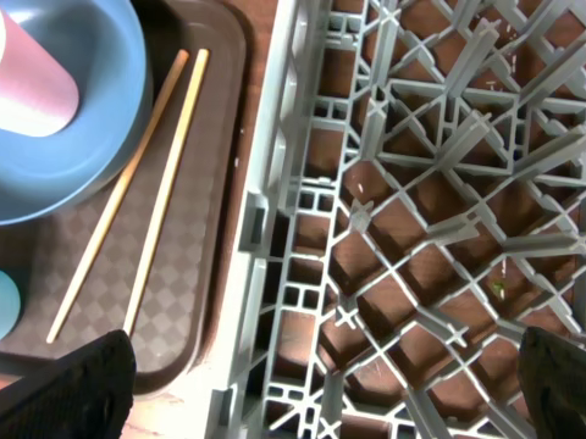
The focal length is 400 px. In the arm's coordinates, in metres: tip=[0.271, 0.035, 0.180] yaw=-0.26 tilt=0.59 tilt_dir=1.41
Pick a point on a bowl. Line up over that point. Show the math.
Bowl: pixel (7, 176)
Going straight down, the gripper lands at: (334, 310)
Offset right in the image ≈ -0.254 m
Offset up in the image ≈ 0.098 m
Image right, in the arm's axes = (cos(yaw), sin(yaw)) = (cos(-0.26), sin(-0.26)) = (0.966, -0.257)
Image up, in the arm's axes = (-sin(yaw), cos(yaw)) = (0.257, 0.966)
Move = offset right × image right + offset up × image up = -0.254 × (0.966, -0.257) + 0.098 × (0.257, 0.966) = (-0.220, 0.160) m
Target = tip + move = (0.271, 0.035) + (-0.220, 0.160) = (0.051, 0.195) m
Distance to move = √((-0.220)² + 0.160²) = 0.272 m
Lined up before the move (within 0.02 m)? 0.272 ≥ 0.02, so no
